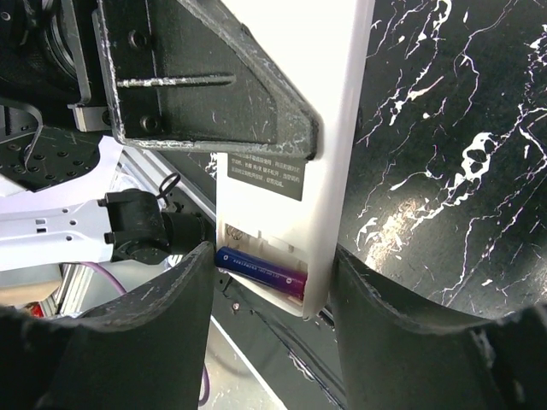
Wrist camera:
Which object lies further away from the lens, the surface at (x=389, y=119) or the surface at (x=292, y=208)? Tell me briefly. The more distant is the surface at (x=389, y=119).
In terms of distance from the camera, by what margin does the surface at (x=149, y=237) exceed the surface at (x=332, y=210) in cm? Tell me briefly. It's 29.4 cm farther away.
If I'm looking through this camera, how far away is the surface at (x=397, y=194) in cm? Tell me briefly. 33.8 cm from the camera.
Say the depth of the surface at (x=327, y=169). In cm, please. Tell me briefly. Its depth is about 10.2 cm.
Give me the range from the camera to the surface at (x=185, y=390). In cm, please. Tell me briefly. The depth is 9.7 cm.
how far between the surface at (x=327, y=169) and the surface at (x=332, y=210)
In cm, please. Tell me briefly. approx 1.5 cm
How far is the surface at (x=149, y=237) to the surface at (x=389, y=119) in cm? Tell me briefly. Roughly 30.6 cm in a straight line.
